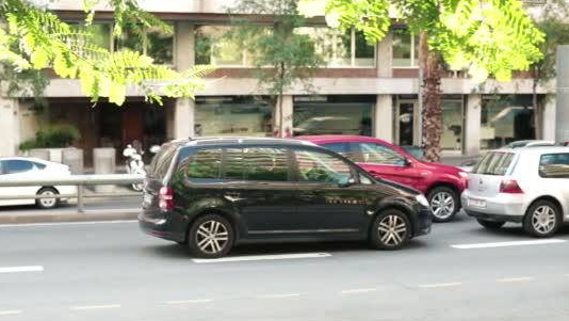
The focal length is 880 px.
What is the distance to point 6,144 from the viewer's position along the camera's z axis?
1222 inches

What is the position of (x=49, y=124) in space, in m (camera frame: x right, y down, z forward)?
(-8.80, -1.36, 32.69)

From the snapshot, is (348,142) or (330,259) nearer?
(330,259)

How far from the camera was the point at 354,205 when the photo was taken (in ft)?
42.3

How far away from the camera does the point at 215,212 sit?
12266mm

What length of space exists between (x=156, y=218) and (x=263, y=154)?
177cm

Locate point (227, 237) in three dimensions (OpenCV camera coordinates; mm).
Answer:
(-803, 1081, 12320)

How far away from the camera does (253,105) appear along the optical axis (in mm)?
34565

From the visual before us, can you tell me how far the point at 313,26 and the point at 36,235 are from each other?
63.5 ft

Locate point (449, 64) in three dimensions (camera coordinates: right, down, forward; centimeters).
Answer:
(76, -44, 403)

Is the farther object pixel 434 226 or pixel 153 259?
pixel 434 226

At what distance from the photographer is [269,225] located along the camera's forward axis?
12.5m

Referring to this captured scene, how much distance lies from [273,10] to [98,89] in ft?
84.6

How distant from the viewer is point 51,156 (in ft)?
85.3

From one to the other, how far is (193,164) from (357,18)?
8432 mm

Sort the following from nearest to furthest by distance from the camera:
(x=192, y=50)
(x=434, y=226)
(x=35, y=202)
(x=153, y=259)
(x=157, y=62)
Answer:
(x=157, y=62), (x=153, y=259), (x=434, y=226), (x=35, y=202), (x=192, y=50)

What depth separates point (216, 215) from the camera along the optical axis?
1228 centimetres

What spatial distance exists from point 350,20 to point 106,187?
21.1 meters

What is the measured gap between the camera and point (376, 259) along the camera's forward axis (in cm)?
1238

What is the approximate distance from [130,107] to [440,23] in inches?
1247

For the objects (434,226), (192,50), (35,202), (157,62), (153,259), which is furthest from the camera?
(192,50)

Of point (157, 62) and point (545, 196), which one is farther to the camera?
point (545, 196)

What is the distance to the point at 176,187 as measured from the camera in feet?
39.5
